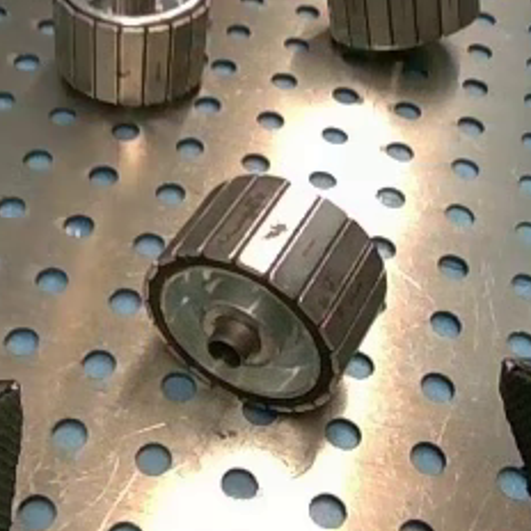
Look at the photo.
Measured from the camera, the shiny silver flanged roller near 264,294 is 154 millimeters away.
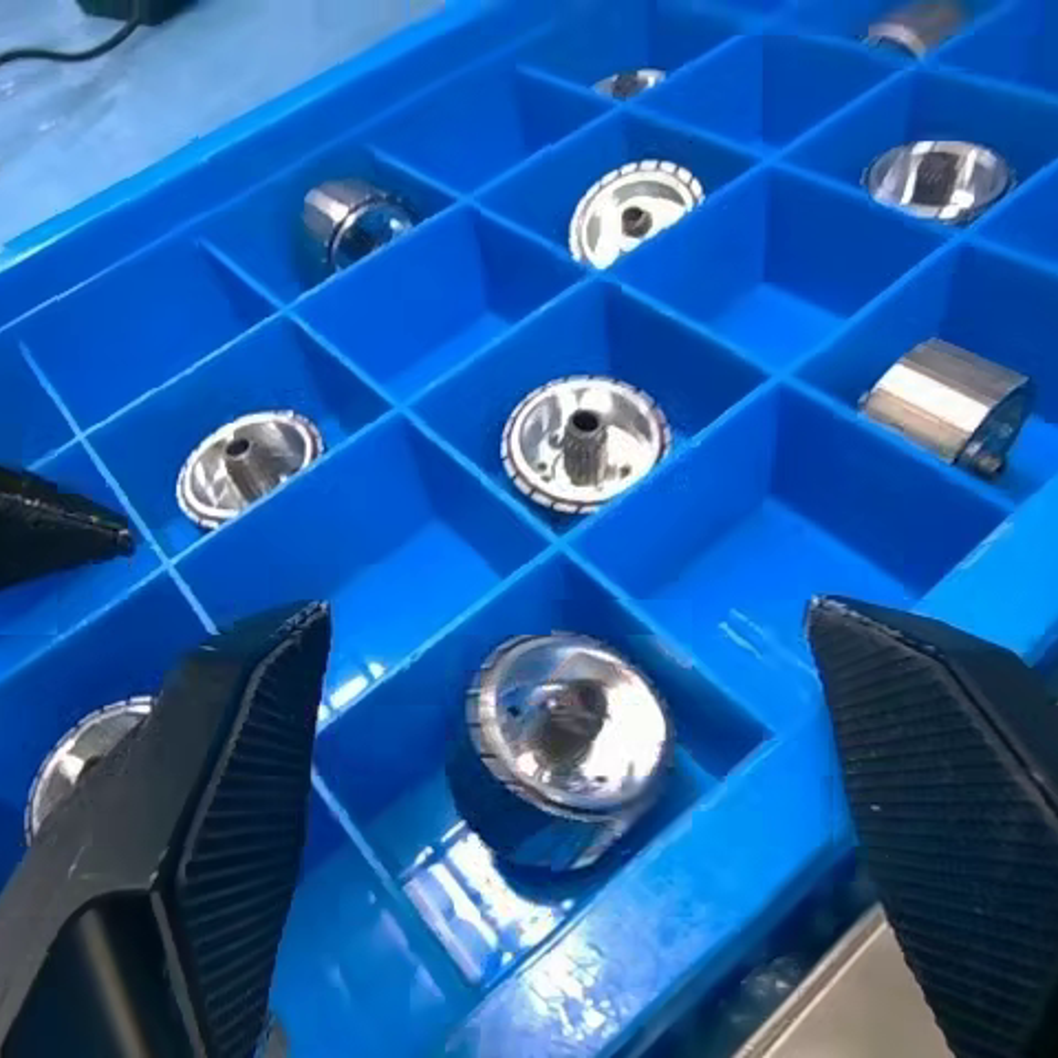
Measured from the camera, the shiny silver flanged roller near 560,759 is 137 millimeters away.
